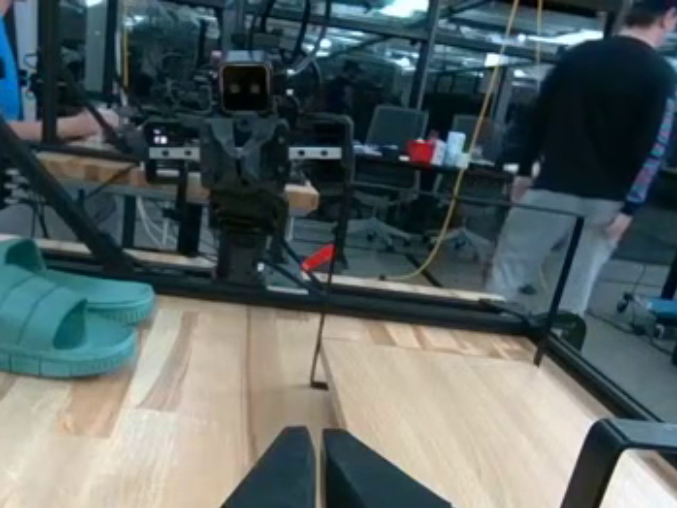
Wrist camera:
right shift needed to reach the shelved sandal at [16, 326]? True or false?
false
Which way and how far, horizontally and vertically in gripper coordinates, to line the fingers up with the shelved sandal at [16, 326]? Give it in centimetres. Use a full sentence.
It's 21.2 centimetres to the left and 10.6 centimetres down in the gripper's frame.
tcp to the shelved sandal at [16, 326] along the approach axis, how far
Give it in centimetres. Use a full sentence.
In the gripper's forward direction, the gap from the tips to the shelved sandal at [16, 326] measures 37.2 centimetres.
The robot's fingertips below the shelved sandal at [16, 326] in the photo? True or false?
True.
